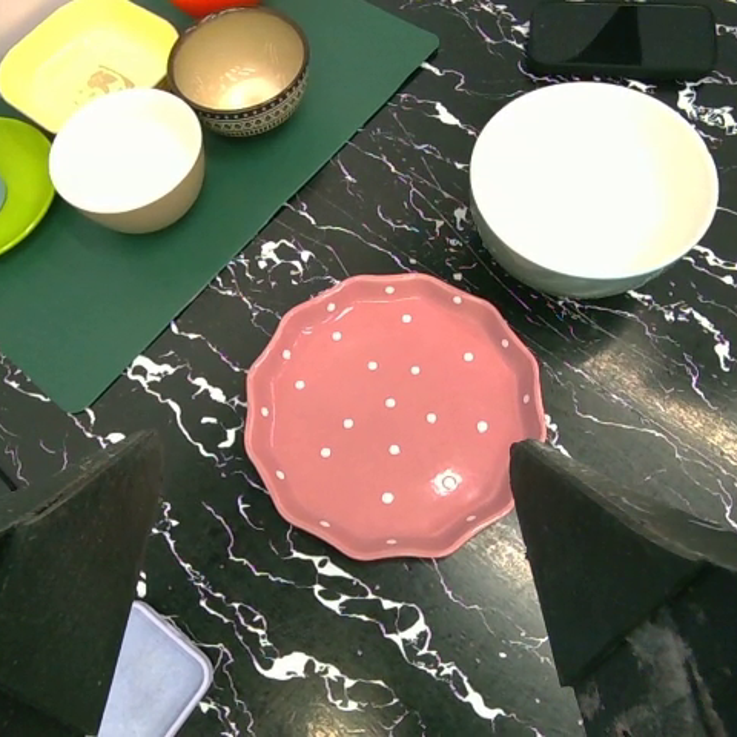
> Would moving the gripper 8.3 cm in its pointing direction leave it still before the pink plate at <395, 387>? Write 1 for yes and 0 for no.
1
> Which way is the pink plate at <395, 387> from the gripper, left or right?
The pink plate at <395, 387> lies to the gripper's right.
